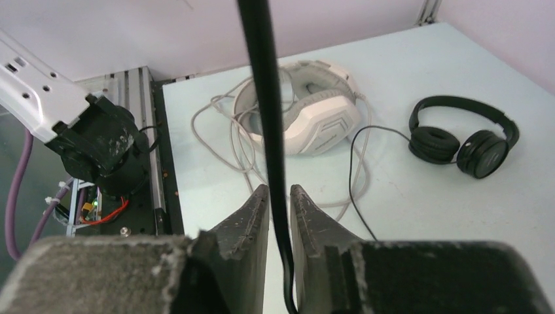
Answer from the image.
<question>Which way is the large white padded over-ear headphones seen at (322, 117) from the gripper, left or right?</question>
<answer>Right, no doubt.</answer>
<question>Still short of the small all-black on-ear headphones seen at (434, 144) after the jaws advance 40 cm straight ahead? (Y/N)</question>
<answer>N</answer>
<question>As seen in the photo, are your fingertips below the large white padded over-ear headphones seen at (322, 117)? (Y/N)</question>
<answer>Y.</answer>
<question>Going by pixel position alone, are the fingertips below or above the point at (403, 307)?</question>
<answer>In the camera image, the fingertips are above the point at (403, 307).</answer>
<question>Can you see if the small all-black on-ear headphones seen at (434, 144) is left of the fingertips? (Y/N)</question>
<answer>N</answer>
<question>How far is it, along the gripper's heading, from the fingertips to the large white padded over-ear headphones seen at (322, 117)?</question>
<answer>About 207 mm, forward only.</answer>
